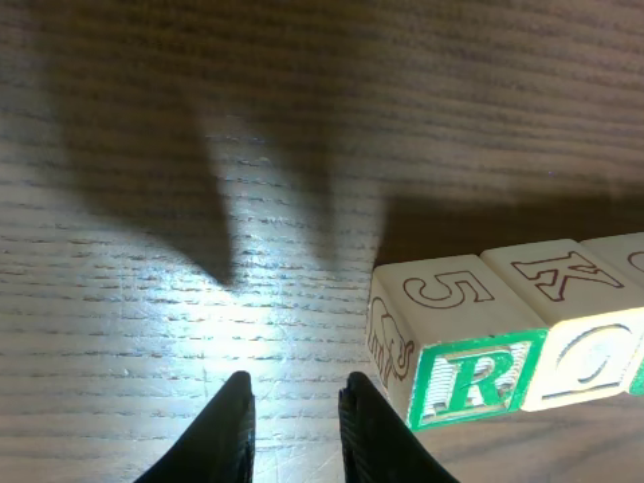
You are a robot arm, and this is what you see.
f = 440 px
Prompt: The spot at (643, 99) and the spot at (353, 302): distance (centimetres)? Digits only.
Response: 8.6

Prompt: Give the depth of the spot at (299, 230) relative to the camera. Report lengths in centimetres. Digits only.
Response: 10.4

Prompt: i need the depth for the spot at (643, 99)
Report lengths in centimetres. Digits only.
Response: 10.8

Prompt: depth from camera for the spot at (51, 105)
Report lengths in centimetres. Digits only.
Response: 7.8

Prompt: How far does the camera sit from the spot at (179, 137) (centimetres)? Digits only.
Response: 8.7

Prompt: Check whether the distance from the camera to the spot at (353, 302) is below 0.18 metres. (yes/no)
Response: Yes

